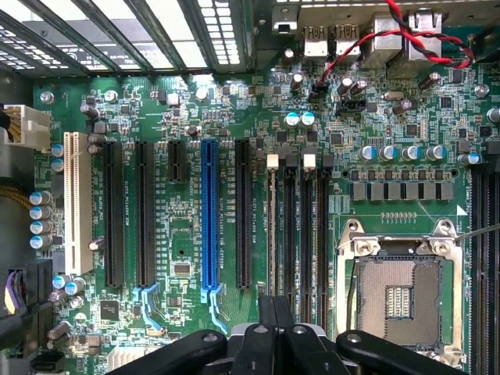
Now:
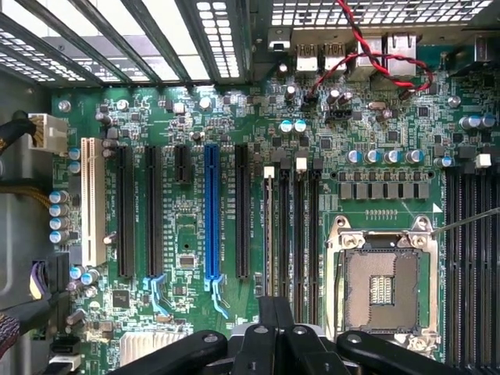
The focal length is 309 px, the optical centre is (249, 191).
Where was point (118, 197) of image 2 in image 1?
[105, 198]
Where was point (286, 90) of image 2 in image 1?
[292, 78]
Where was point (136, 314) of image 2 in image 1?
[126, 327]
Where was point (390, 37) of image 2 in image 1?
[411, 16]
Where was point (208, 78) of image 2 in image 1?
[205, 66]
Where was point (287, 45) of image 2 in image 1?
[293, 26]
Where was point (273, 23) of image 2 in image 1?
[278, 1]
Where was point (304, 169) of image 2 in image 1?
[312, 167]
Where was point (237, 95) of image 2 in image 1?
[238, 85]
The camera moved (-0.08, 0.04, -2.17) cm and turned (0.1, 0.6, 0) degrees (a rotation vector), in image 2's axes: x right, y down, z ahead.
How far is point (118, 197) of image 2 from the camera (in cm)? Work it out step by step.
Match in image 1: (105, 198)
Lens distortion: small
With the camera's turn undone = (105, 198) rotated by (-0.1, -0.6, 0) degrees = (101, 199)
Shift in x = 101 - 118 = -17 px
Pixels from centre = 101 - 249 = -148 px
Depth = (focal length * move right - pixels from centre * move ahead) / shift = (309 * (-0.08) - (-148) * (-2.17)) / (-17) = (-24.72 - 321.16) / (-17) = -345.88 / (-17) = 20.3 cm
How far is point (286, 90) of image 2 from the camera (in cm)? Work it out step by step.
Match in image 1: (292, 78)
Lens distortion: small
With the camera's turn undone = (292, 78) rotated by (-0.1, -0.6, 0) degrees = (289, 79)
Shift in y = 79 - 90 = -11 px
Pixels from centre = 79 - 191 = -112 px
Depth = (focal length * move down - pixels from centre * move ahead) / shift = (309 * 0.04 - (-112) * (-2.17)) / (-11) = (12.36 - 243.04) / (-11) = -230.68 / (-11) = 21.0 cm
